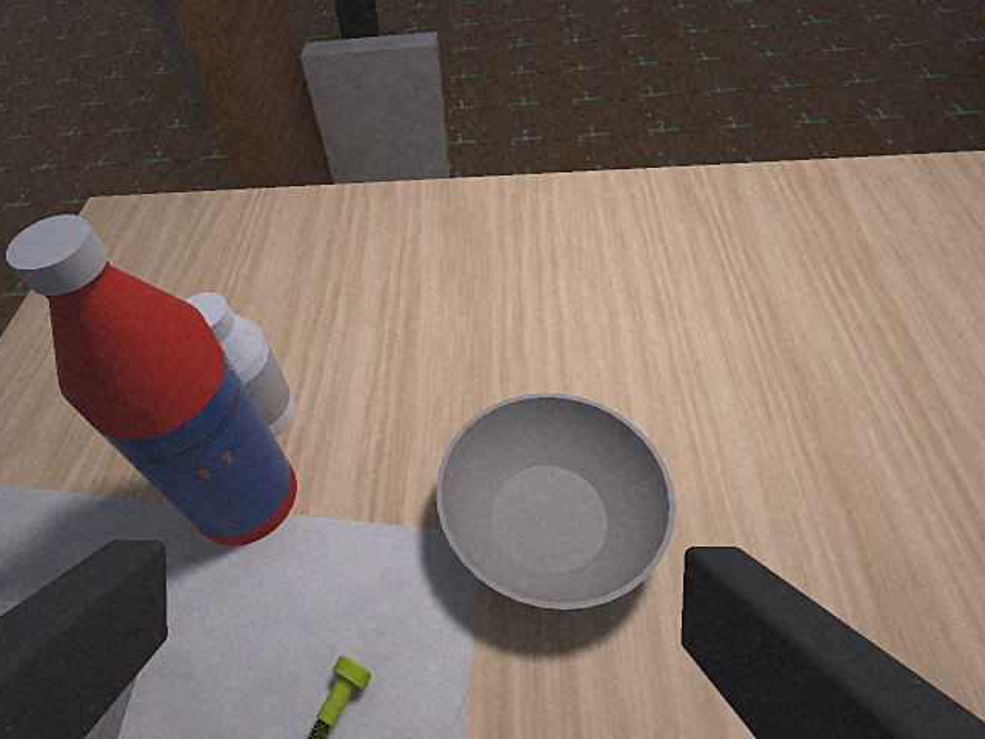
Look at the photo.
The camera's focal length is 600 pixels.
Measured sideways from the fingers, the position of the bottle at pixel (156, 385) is 112 millimetres to the left.
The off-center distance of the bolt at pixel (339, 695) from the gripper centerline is 43 millimetres to the left.
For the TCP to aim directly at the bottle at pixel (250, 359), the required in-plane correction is 104 millimetres to the left and 34 millimetres up.
